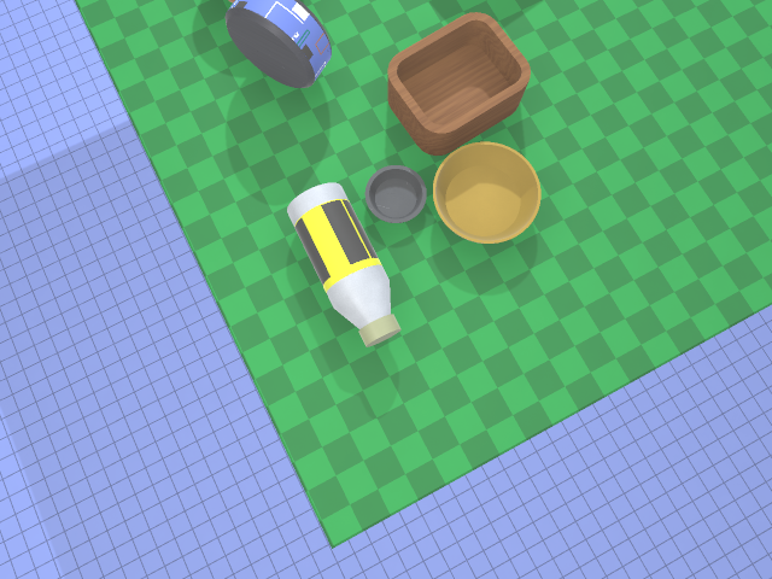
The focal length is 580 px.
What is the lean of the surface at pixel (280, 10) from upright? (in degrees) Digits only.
76
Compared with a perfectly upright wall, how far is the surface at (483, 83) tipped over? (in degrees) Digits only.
90
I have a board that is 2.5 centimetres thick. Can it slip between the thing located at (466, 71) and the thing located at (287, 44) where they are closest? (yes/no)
Yes
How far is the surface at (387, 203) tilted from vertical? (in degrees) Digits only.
90
